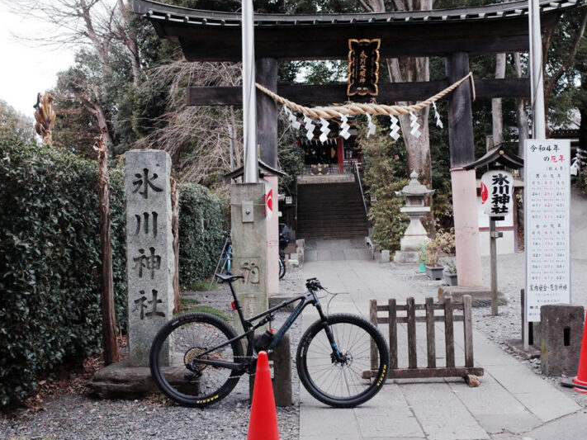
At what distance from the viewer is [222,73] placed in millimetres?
20225

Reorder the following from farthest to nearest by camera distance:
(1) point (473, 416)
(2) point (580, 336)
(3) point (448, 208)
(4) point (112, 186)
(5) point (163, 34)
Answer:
(3) point (448, 208) > (5) point (163, 34) > (4) point (112, 186) > (2) point (580, 336) > (1) point (473, 416)

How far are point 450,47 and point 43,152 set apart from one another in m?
8.52

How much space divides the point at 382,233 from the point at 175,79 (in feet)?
31.6

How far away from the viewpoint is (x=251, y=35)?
8.92 meters

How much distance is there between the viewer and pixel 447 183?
2604 centimetres

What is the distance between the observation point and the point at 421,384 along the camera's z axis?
618cm

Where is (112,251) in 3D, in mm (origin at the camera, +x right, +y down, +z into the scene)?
(-2342, 407, 7584)

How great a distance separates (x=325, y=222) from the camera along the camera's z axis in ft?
94.9

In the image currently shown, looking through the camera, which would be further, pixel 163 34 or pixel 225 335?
pixel 163 34

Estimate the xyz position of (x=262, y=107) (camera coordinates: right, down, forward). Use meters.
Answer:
(-0.60, -2.21, 11.41)

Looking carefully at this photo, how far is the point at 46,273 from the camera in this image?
5464 millimetres

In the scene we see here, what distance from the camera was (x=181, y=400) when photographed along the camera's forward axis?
5395 mm

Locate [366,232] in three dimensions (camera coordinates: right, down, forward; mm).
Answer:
(3506, 596, 27815)

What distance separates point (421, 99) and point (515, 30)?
2203mm

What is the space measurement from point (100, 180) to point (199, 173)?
15.3 meters

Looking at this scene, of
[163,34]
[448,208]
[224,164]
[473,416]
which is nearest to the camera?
[473,416]

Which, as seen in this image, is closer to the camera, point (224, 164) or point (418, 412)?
point (418, 412)

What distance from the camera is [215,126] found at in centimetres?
2213

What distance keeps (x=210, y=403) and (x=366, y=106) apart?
6.99 meters

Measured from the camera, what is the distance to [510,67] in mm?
28496

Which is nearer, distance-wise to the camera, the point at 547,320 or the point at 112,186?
the point at 547,320

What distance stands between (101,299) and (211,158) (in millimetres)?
14678
